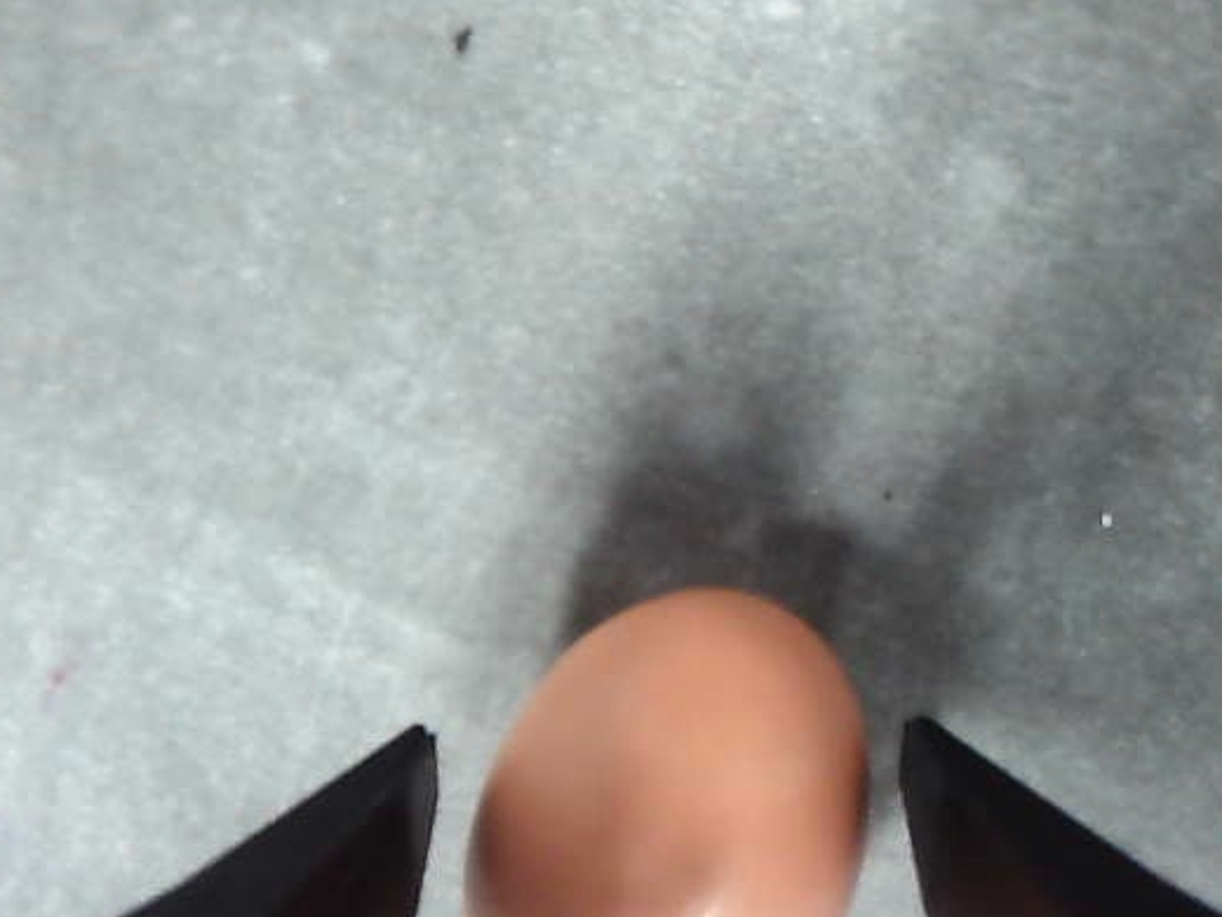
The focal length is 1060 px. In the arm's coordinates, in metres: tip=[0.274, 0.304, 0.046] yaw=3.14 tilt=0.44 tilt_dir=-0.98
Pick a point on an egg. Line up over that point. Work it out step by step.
Egg: pixel (668, 821)
Going straight down, the gripper lands at: (675, 756)
Error right in the picture ~ 0.004 m
Error up in the picture ~ -0.002 m
Picture right, in the arm's axes = (cos(yaw), sin(yaw)) = (cos(3.14), sin(3.14)) = (-1.000, 0.002)
Picture up, in the arm's axes = (-sin(yaw), cos(yaw)) = (-0.002, -1.000)
Move = error right * picture right + error up * picture up = 0.004 * (-1.000, 0.002) + (-0.002) * (-0.002, -1.000) = (-0.004, 0.002) m
Target = tip + move = (0.274, 0.304) + (-0.004, 0.002) = (0.270, 0.306) m
Distance to move = sqrt((-0.004)**2 + 0.002**2) = 0.004 m
Lined up before moving (within 0.02 m)? 0.004 < 0.02, so yes
